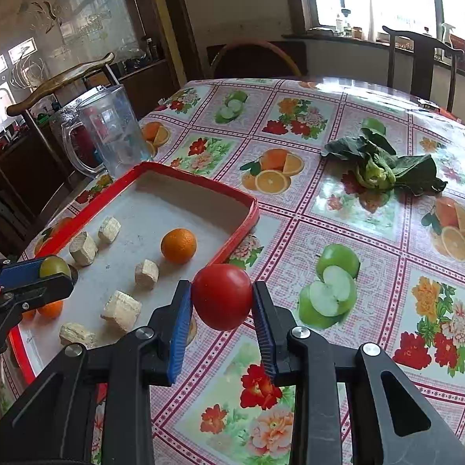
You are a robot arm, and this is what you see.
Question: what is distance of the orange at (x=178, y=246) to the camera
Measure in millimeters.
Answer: 222 mm, roughly.

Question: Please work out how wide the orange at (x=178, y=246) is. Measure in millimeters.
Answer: About 35 mm, judging by the image.

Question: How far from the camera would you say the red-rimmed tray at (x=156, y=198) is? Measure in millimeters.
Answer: Somewhere near 317 mm.

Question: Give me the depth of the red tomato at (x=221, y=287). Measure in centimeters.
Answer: It's roughly 11 cm from the lens.

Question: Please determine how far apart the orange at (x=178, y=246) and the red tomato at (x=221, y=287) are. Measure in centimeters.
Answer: Roughly 12 cm in a straight line.

